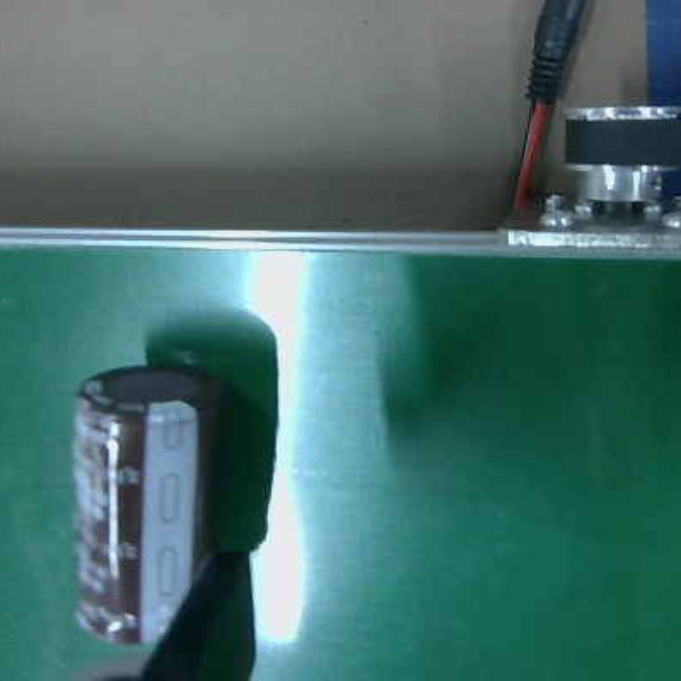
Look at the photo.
camera to the capacitor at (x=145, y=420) distance pls
Report lengths in cm.
I'd say 16.0 centimeters.

What planar move lines the claw up with the capacitor, no forward motion? Report lengths in cm.
Move 6.9 centimeters left and 2.9 centimeters up to align with the capacitor.

